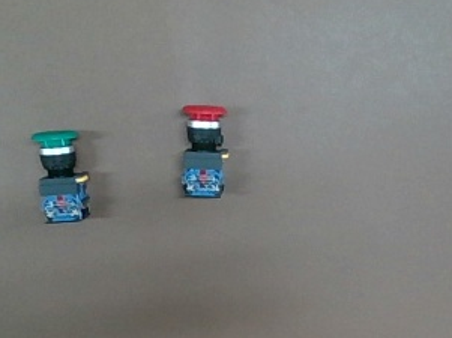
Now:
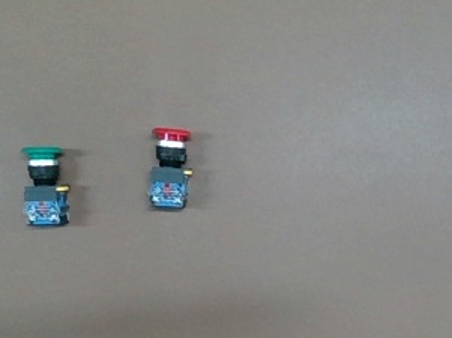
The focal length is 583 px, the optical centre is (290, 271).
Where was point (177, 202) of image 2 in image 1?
[215, 190]
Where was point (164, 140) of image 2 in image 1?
[197, 120]
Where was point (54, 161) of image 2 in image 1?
[70, 148]
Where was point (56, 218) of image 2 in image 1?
[77, 213]
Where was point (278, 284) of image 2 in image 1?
[326, 273]
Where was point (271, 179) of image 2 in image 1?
[316, 158]
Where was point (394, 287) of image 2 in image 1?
[450, 271]
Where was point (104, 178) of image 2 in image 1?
[127, 163]
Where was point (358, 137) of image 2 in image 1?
[414, 108]
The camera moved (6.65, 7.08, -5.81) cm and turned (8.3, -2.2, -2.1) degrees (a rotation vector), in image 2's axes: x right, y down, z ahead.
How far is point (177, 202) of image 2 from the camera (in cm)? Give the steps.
In image 1: (215, 190)
Lens distortion: small
Without the rotation = (215, 190) rotated by (-8.3, 2.2, 2.1) degrees = (240, 273)
Disparity in y = 273 - 202 = 71 px
Pixels from centre = 273 - 271 = 2 px
Depth = (focal length × move down - pixels from centre × move ahead) / disparity = (583 × 7.08 - 2 × (-5.81)) / 71 = (4127.64 - (-11.62)) / 71 = 4139.26 / 71 = 58.3 cm
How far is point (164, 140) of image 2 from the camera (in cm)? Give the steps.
In image 1: (197, 120)
Lens distortion: small
Without the rotation = (197, 120) rotated by (-8.3, 2.2, 2.1) degrees = (226, 205)
Disparity in y = 205 - 140 = 65 px
Pixels from centre = 205 - 271 = -66 px
Depth = (focal length × move down - pixels from centre × move ahead) / disparity = (583 × 7.08 - (-66) × (-5.81)) / 65 = (4127.64 - 383.46) / 65 = 3744.18 / 65 = 57.6 cm
